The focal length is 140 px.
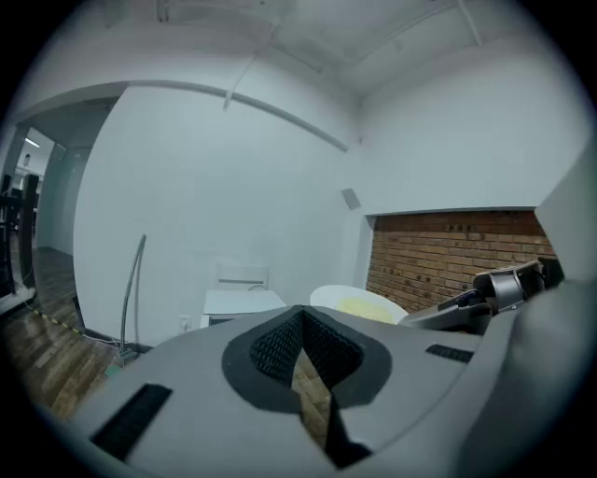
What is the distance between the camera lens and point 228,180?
0.821 meters

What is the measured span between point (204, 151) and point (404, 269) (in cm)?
172.8

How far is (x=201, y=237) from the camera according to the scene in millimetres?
767

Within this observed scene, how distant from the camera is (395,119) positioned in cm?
96.8

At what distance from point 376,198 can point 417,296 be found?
905mm

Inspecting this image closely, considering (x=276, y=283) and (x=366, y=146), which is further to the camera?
(x=366, y=146)

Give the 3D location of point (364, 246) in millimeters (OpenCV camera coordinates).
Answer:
(614, 81, 1280)

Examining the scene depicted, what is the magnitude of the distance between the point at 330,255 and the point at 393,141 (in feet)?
4.041

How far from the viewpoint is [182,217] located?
701mm

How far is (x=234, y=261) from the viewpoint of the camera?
869 millimetres

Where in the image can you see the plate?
(359, 300)

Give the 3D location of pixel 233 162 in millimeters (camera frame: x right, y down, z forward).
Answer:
(-445, -500, 827)

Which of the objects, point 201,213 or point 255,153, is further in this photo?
point 255,153

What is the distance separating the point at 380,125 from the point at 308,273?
165.6cm

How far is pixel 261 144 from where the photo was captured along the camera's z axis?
906mm

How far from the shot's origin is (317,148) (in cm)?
113.9

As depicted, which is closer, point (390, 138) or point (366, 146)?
point (390, 138)

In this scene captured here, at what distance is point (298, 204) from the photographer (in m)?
1.081
